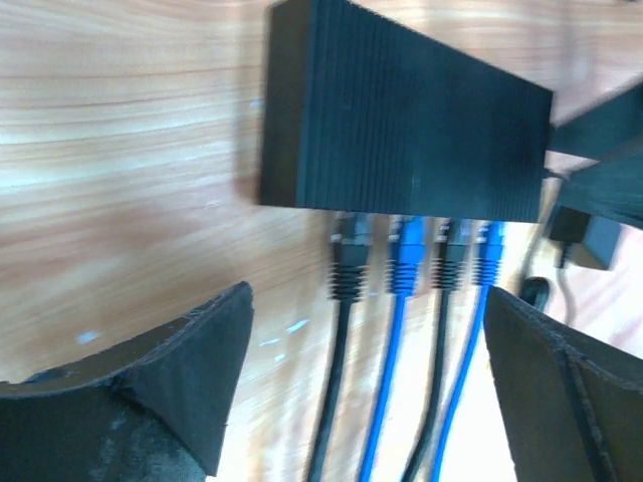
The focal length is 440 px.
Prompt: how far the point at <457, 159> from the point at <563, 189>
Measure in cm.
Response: That's roughly 4.3 cm.

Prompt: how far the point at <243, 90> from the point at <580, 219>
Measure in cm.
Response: That's roughly 20.9 cm.

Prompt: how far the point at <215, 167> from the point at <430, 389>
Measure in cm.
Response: That's roughly 15.1 cm.

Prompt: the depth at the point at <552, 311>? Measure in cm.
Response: I'd estimate 27.9 cm.

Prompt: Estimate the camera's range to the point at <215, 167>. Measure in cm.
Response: The depth is 14.5 cm.

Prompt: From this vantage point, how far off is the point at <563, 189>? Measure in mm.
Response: I'd say 160 mm.

